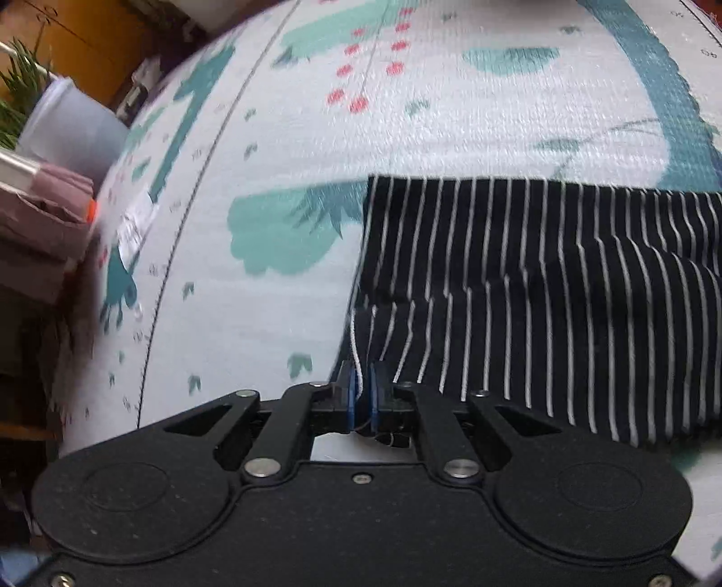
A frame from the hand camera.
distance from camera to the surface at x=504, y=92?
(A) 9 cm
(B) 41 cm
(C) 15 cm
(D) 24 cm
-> D
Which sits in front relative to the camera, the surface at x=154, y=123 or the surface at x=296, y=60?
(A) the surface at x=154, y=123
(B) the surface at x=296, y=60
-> B
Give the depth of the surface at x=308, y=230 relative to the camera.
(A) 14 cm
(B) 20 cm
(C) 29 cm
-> C
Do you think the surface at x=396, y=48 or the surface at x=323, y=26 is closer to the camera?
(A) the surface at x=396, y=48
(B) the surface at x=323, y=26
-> A
